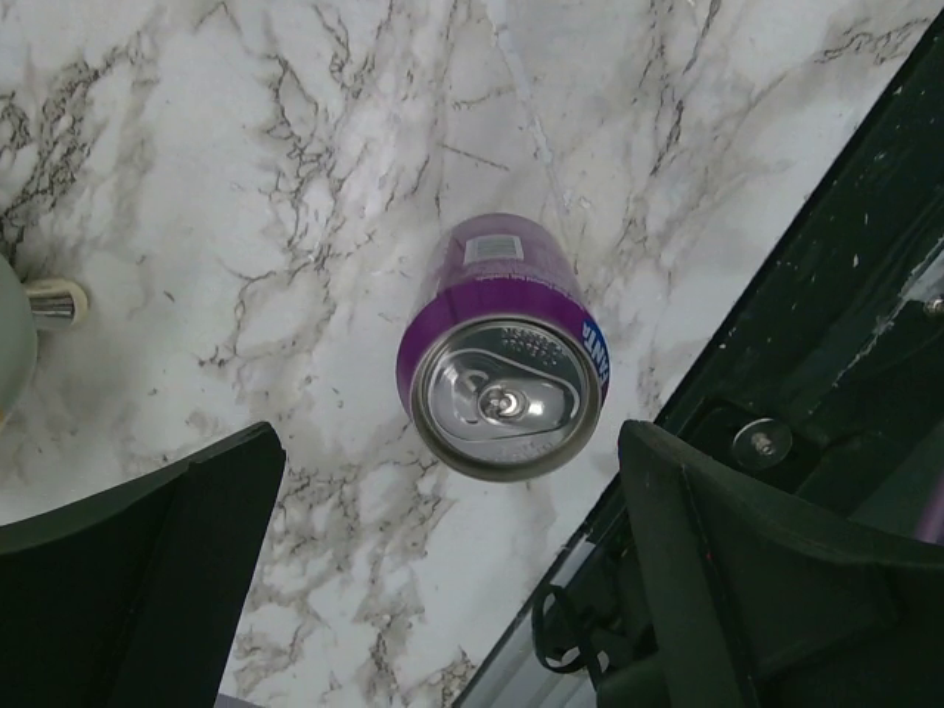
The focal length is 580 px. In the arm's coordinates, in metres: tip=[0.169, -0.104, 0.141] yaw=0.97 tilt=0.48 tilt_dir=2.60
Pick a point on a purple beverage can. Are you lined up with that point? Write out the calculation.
Purple beverage can: pixel (503, 357)
Where the gripper would land: (453, 403)
Offset right in the image ≈ 0.014 m
Offset up in the image ≈ 0.015 m
Image right, in the arm's axes = (cos(yaw), sin(yaw)) = (cos(0.97), sin(0.97)) = (0.565, 0.825)
Image up, in the arm's axes = (-sin(yaw), cos(yaw)) = (-0.825, 0.565)
Move = offset right × image right + offset up × image up = 0.014 × (0.565, 0.825) + 0.015 × (-0.825, 0.565) = (-0.004, 0.020) m
New position = tip + move = (0.169, -0.104) + (-0.004, 0.020) = (0.165, -0.084) m
Distance to move = √((-0.004)² + 0.020²) = 0.02040 m
Lined up (within 0.02 m)? 0.02040 ≥ 0.02, so no
